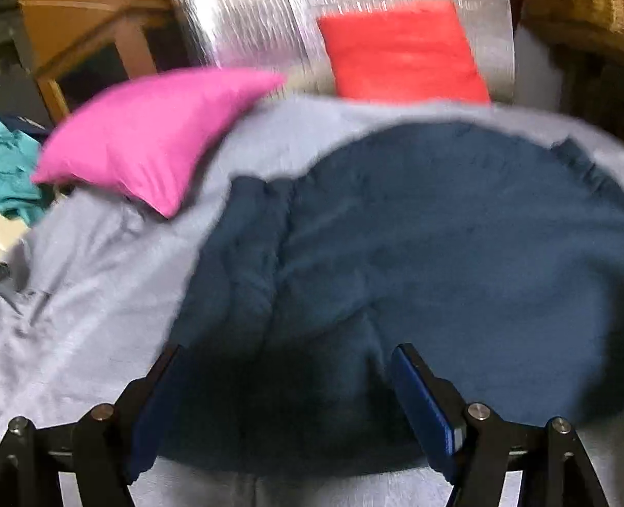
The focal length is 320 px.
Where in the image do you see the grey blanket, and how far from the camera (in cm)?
[92,282], 35.8 cm

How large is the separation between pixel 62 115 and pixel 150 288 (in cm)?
86.7

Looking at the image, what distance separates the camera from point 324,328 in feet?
0.543

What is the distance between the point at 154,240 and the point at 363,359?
1.115 feet

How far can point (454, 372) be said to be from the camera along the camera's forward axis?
0.129 metres

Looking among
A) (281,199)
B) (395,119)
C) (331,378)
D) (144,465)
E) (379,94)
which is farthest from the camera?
(379,94)

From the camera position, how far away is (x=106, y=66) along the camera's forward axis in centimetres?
63.6

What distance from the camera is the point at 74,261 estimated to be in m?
0.412

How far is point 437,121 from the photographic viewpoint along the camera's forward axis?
0.926ft

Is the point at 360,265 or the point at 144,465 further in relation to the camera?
the point at 360,265

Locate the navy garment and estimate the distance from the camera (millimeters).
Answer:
(443, 261), 175 millimeters

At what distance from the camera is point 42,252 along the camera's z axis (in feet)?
1.317

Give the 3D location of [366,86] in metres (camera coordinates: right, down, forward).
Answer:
(0.136, -0.398, 0.676)

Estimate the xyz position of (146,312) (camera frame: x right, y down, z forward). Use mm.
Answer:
(-170, 61, 289)

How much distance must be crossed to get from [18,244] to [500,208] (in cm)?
69.9

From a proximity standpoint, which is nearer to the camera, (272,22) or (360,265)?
(360,265)

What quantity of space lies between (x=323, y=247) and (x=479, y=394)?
0.447 ft

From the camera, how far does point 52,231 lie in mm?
422

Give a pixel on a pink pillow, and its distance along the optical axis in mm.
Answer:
[144, 137], 387 mm

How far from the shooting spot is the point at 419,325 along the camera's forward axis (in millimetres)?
150
